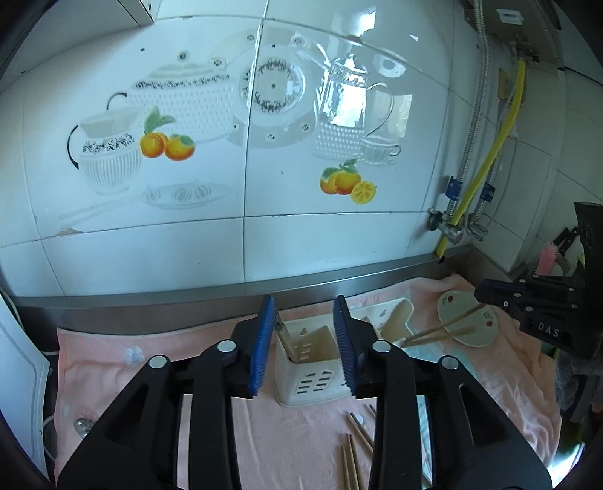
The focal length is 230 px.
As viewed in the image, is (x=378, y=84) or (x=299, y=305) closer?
(x=378, y=84)

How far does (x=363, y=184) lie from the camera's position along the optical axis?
330 mm

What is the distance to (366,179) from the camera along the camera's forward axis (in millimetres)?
327

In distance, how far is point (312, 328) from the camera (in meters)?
0.274

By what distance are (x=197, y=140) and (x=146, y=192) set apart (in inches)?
3.36

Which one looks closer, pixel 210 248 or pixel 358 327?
pixel 358 327

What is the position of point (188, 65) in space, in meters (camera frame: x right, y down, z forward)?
(-0.121, -0.185, 0.166)

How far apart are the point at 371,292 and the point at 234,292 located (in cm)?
25.3

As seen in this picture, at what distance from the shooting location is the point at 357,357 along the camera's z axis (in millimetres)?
77

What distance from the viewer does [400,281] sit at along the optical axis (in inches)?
17.98

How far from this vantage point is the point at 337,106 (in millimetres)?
253

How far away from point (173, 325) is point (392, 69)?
497 millimetres

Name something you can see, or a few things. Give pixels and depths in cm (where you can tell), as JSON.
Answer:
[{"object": "plate", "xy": [469, 320], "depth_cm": 44.3}, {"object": "pink towel", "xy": [294, 445]}]

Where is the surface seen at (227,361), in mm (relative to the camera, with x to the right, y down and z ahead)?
(-27, 42, 71)

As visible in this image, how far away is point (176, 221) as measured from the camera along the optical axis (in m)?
0.255

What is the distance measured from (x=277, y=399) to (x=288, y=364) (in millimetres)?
133

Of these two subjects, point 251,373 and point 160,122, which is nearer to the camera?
point 251,373

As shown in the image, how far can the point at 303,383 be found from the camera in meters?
0.241
